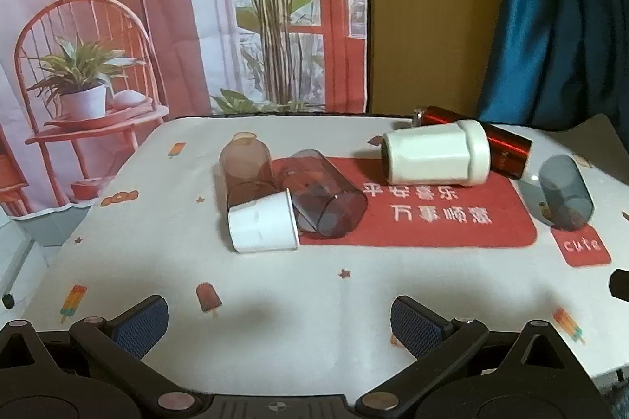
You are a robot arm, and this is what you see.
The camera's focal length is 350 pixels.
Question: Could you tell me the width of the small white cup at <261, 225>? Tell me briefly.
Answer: Around 68 millimetres across.

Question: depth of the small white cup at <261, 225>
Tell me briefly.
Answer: It's about 345 millimetres away.

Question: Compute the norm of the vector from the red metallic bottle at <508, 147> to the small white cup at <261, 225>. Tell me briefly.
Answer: About 377 millimetres, straight-line.

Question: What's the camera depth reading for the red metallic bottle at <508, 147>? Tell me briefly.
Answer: That's 420 millimetres.

